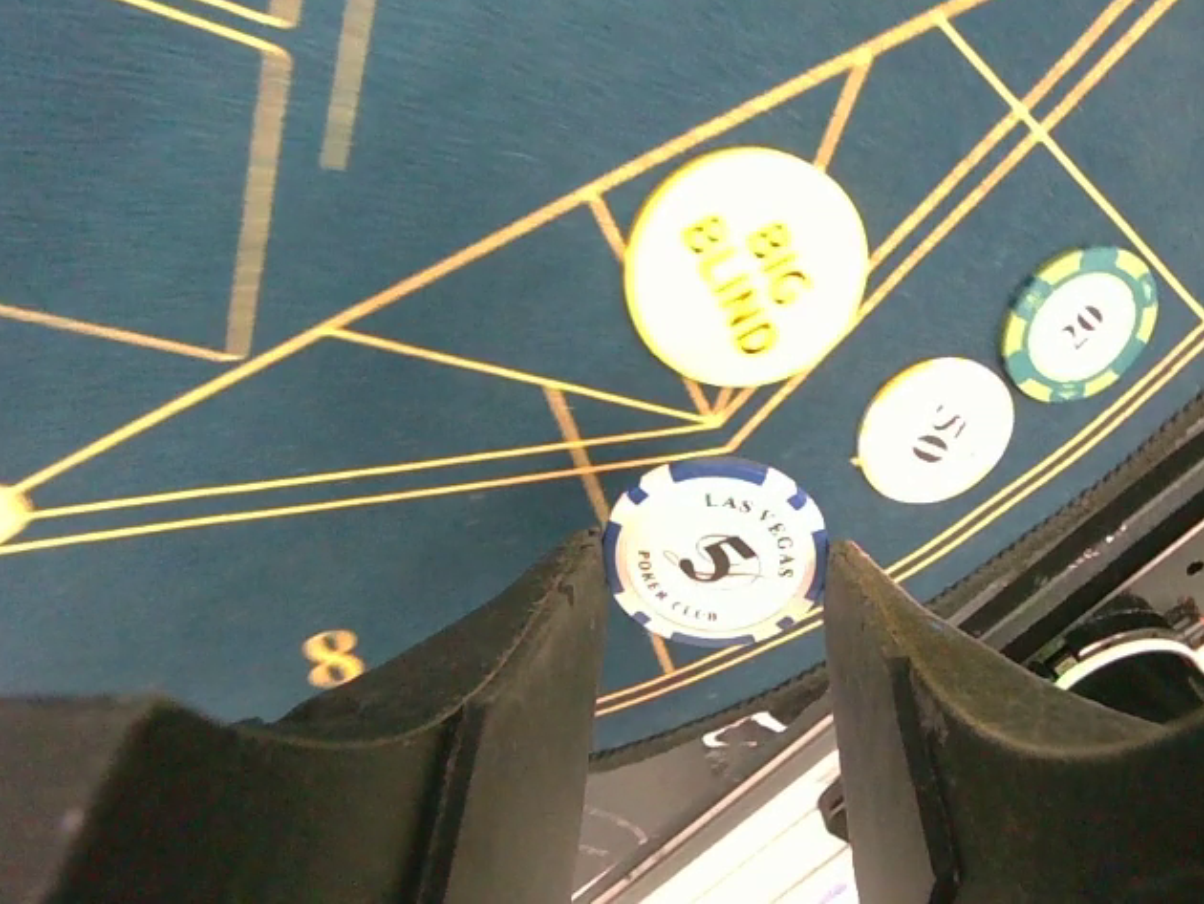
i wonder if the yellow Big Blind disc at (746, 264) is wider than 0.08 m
No.
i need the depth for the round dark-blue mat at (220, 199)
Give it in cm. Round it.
About 15 cm.
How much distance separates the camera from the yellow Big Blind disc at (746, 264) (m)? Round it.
0.17 m or so.
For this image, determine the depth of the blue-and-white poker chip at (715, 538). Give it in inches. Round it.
The blue-and-white poker chip at (715, 538) sits about 6 in away.
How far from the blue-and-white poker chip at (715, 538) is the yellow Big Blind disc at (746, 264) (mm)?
About 60 mm, straight-line.
